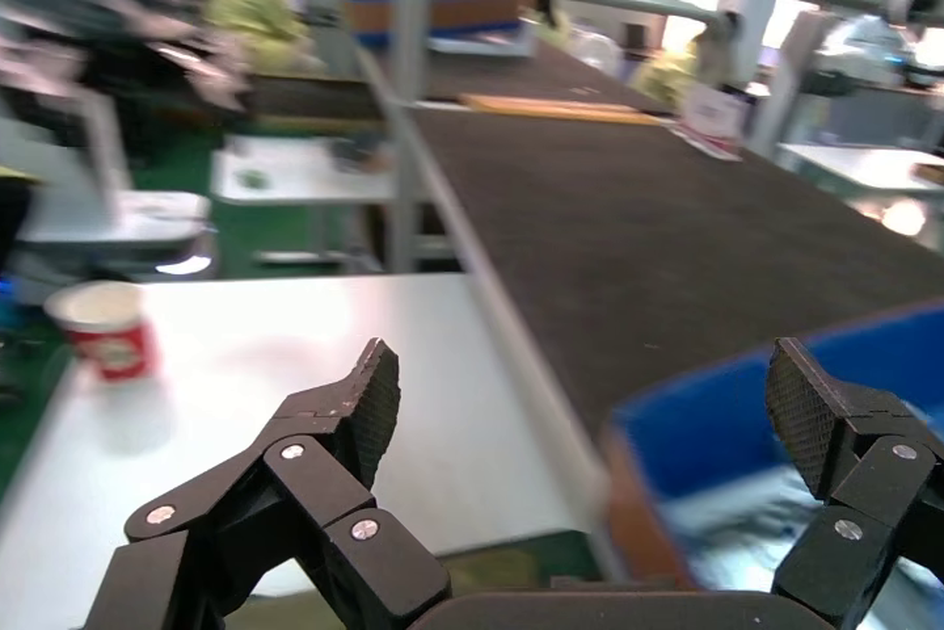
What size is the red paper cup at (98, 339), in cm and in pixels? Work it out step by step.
Actual size ~ 11.6 cm
Edges: (89, 282), (106, 379)
Size in the image = sqrt((106 - 89)**2 + (379 - 282)**2) = 98 px
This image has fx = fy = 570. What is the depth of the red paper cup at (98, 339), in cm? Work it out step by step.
Depth = focal length * actual size / size in the image = 570 * 11.6 / 98 = 67.5 cm
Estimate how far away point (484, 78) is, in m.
1.424
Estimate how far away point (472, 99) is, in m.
1.159
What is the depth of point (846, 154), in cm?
331.9
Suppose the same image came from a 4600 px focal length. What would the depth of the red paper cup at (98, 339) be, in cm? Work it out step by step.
Depth = focal length * actual size / size in the image = 4600 * 11.6 / 98 = 544.5 cm
